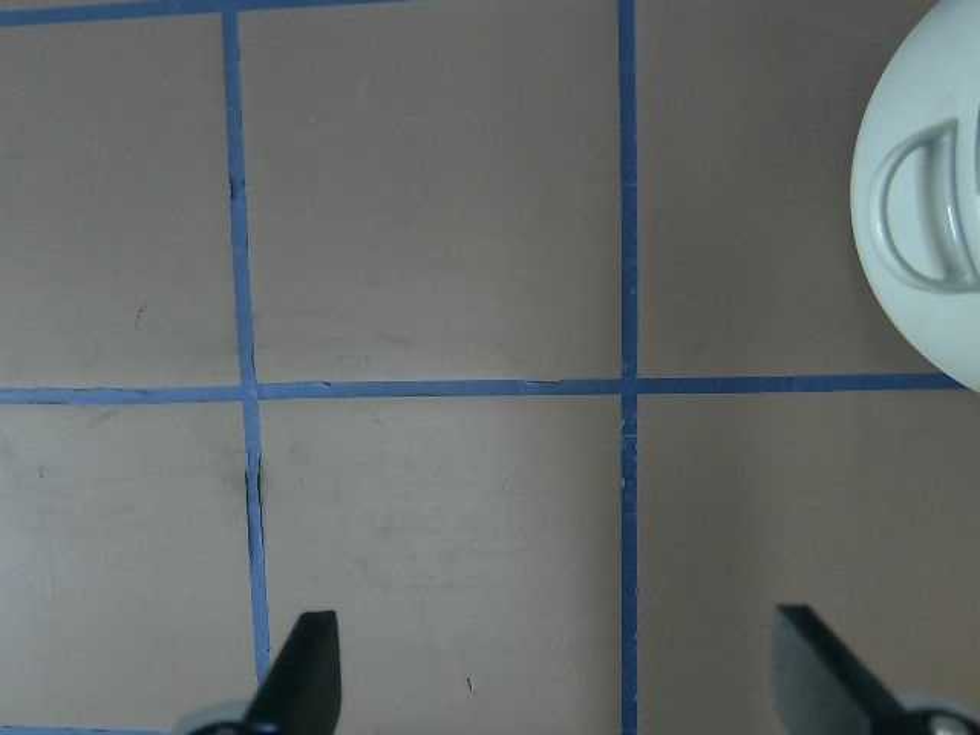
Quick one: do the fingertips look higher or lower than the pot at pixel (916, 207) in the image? The fingertips are lower in the image.
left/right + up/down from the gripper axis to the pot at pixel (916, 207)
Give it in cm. The sideways and vertical offset from the gripper's axis to the pot at pixel (916, 207) is 17.2 centimetres to the right and 11.2 centimetres up.
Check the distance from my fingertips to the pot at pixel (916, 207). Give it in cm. The pot at pixel (916, 207) lies roughly 26.1 centimetres from the fingertips.
